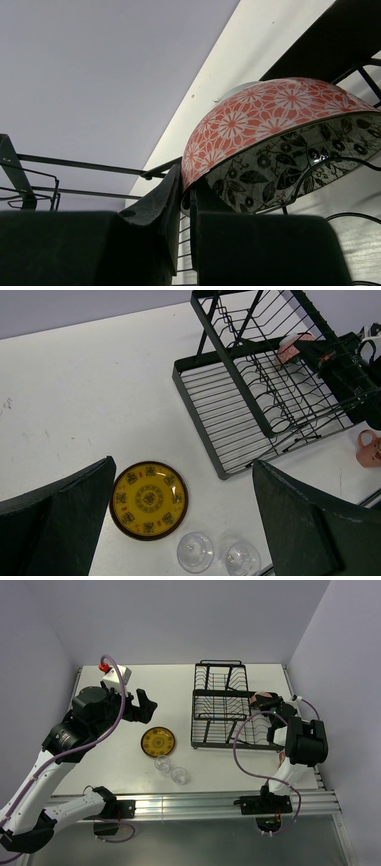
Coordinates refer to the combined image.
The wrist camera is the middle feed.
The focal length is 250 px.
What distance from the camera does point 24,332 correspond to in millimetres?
581

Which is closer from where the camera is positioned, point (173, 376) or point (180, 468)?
point (180, 468)

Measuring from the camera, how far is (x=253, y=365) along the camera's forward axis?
0.64m

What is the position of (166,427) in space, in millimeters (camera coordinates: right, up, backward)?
(-53, 12, -556)

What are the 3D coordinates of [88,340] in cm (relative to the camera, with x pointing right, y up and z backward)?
(-25.5, 23.2, -61.0)

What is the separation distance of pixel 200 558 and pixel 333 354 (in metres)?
0.50

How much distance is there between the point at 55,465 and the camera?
0.48 metres

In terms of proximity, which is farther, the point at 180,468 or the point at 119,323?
the point at 119,323

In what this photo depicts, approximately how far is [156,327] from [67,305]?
0.22m

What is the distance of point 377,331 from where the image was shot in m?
0.52

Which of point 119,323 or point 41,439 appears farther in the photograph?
point 119,323

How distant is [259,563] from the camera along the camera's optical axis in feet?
1.57

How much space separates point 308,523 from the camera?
0.08 meters

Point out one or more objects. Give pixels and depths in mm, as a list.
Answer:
- pink mug (376, 448): 550 mm
- rack (268, 389): 633 mm
- plate (148, 500): 485 mm

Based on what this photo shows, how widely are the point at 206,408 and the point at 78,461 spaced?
30.5 cm

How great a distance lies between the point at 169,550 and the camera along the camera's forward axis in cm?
46.0

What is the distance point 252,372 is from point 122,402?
34.2 centimetres

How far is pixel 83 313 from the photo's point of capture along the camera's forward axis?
1.985 ft
